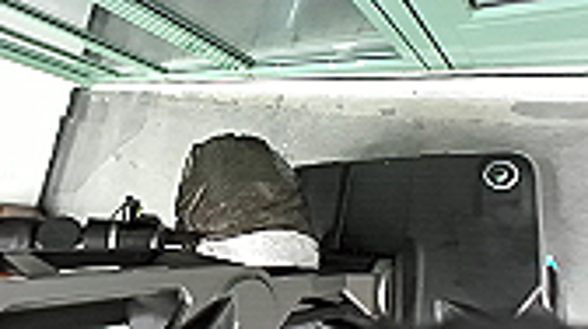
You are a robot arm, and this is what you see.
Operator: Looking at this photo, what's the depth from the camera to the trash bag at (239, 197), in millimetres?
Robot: 623 mm.
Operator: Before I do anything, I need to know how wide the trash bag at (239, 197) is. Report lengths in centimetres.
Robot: 24.1 cm.
